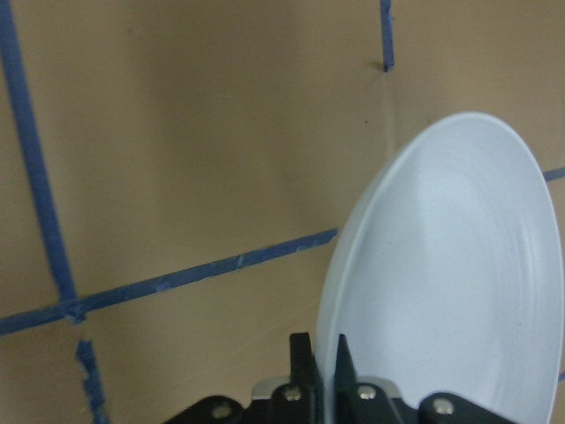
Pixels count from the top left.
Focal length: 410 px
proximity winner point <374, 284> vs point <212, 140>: point <374, 284>
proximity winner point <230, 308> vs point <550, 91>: point <230, 308>
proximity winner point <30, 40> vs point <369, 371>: point <369, 371>
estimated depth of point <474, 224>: 19.9 cm
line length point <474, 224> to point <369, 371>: 8.7 cm
